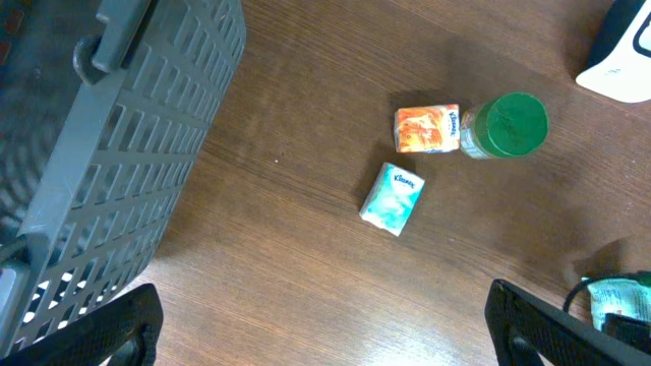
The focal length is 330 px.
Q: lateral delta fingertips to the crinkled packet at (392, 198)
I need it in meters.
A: 0.077 m right.
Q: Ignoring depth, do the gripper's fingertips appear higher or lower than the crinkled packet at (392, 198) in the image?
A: Lower.
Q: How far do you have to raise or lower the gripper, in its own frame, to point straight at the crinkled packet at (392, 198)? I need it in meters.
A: 0.116 m down.
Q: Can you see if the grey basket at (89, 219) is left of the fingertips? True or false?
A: True.
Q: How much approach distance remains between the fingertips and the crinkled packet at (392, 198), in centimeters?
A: 27.2 cm.
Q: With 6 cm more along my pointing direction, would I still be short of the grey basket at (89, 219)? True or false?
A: True.
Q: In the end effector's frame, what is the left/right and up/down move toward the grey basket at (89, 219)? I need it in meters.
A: 0.147 m left / 0.037 m down.
